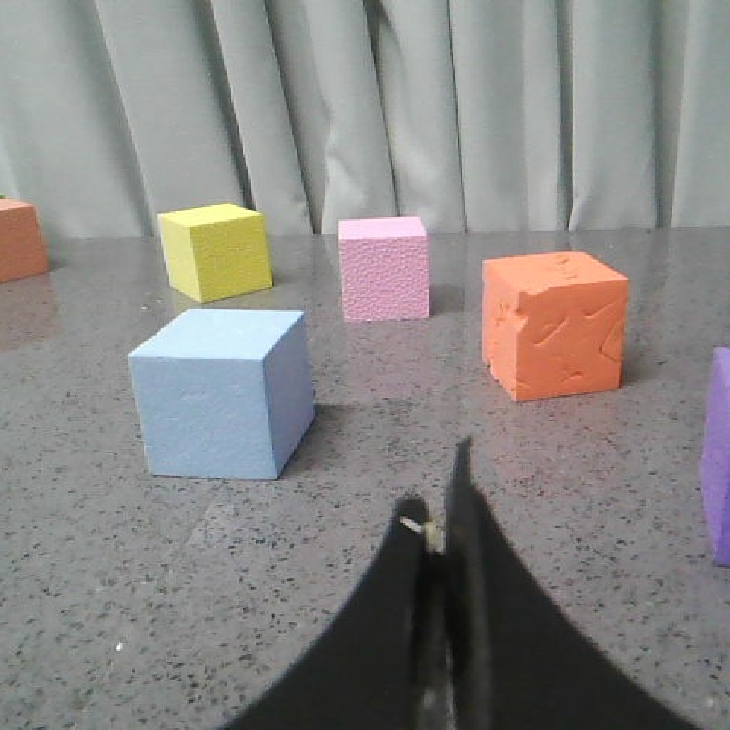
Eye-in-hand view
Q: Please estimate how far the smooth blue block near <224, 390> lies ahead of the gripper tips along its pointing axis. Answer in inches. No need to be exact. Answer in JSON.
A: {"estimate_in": 8}
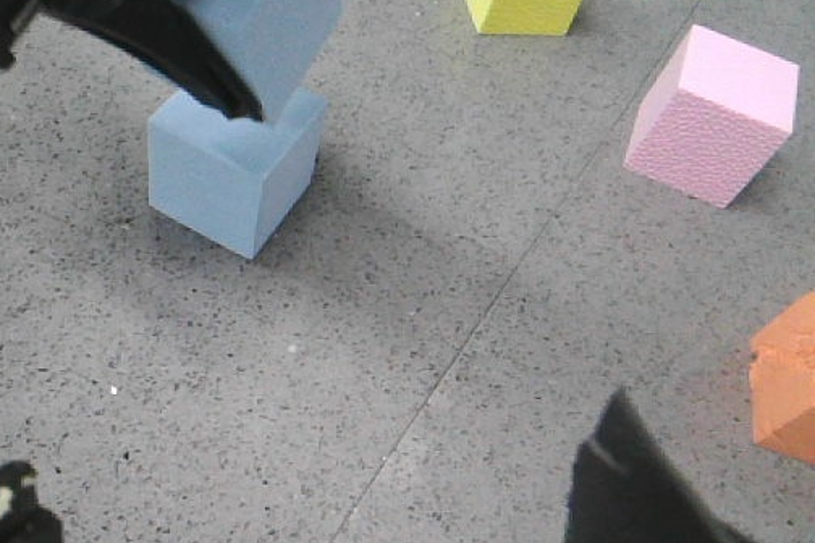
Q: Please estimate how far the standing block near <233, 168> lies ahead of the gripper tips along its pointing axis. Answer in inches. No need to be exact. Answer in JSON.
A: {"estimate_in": 9}
